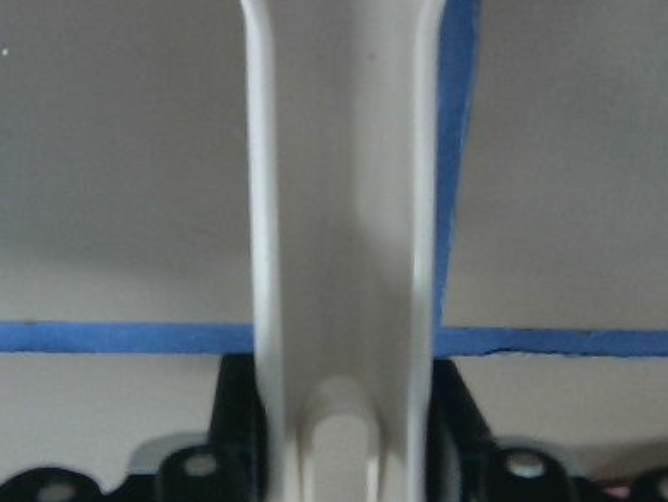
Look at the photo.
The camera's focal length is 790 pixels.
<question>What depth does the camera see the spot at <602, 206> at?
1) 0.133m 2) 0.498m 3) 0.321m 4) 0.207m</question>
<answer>4) 0.207m</answer>
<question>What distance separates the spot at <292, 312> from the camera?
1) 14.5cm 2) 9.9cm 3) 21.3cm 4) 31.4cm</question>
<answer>1) 14.5cm</answer>
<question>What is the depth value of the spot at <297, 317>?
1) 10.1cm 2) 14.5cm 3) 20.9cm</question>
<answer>2) 14.5cm</answer>
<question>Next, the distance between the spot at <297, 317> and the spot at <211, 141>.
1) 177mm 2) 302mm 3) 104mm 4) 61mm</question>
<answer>4) 61mm</answer>
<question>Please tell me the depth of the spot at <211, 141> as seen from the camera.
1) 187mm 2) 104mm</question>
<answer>1) 187mm</answer>
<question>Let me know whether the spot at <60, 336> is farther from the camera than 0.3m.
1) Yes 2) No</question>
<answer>2) No</answer>
